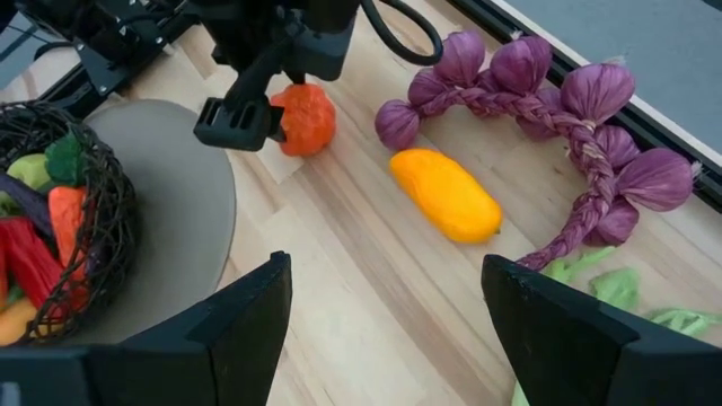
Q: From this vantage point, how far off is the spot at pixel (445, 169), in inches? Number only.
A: 13.0
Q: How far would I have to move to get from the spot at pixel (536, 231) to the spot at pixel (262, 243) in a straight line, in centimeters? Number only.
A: 28.5
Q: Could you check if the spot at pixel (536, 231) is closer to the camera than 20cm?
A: No
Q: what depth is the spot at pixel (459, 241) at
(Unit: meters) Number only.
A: 0.357
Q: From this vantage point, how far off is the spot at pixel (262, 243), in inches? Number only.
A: 16.2
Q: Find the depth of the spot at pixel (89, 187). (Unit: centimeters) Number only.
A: 36.8
